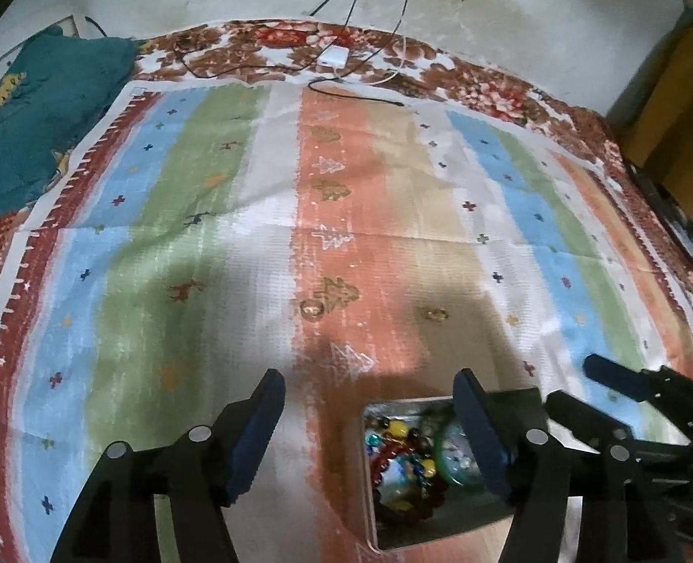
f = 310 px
Distance of point column 155, row 385 from the lens in inches?
7.8 inches
From this vantage point, how far off is point column 141, row 164 in inches?
13.3 inches
Please report the distance between the lens and point column 247, row 67. Answer in inches.
21.8 inches
From this vantage point, how far off is point column 109, row 314 in inches?
8.7 inches
farther from camera: point column 107, row 375 or point column 309, row 92?
Point column 309, row 92
